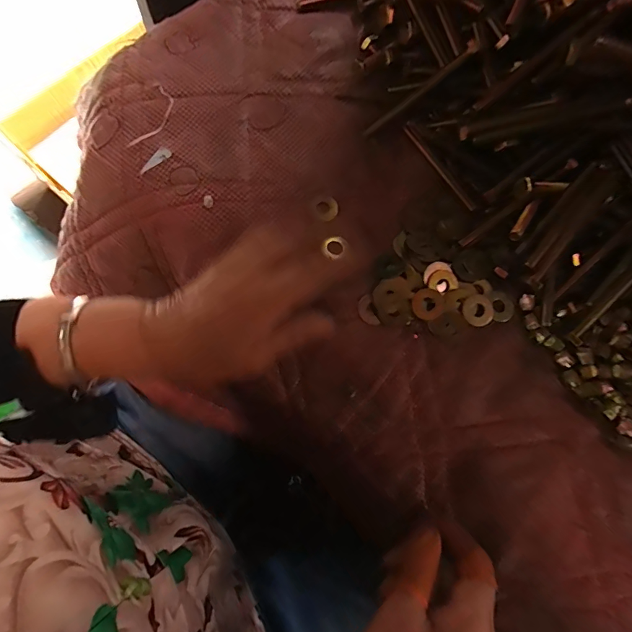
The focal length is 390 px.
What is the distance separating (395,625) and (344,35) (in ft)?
1.521

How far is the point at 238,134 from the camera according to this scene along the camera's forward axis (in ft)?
1.088

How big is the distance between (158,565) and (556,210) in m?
0.376

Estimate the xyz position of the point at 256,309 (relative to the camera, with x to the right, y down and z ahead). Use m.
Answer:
(-0.035, -0.004, 0.231)

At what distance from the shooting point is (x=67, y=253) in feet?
1.280

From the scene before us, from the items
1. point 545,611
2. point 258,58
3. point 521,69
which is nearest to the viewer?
point 545,611

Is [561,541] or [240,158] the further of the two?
[240,158]

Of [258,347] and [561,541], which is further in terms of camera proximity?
[561,541]

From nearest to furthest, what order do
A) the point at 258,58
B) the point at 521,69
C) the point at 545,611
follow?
the point at 545,611 < the point at 521,69 < the point at 258,58

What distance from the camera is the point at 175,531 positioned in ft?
0.916

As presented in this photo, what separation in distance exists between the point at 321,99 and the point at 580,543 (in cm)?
39.6

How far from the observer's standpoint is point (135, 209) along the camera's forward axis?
32.6 centimetres

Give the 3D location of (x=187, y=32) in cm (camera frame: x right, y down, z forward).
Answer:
(-11.4, -25.2, 35.0)

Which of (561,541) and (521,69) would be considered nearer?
(561,541)

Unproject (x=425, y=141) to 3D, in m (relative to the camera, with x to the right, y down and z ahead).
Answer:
(0.095, -0.151, 0.342)

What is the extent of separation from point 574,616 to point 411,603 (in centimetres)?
11.9

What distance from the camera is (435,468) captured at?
284mm

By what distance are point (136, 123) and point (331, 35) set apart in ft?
0.644

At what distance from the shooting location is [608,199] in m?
0.298

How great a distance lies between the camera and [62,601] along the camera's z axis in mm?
179

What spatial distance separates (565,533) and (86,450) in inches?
14.36

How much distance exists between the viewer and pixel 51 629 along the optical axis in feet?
0.556

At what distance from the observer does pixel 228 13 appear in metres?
0.362
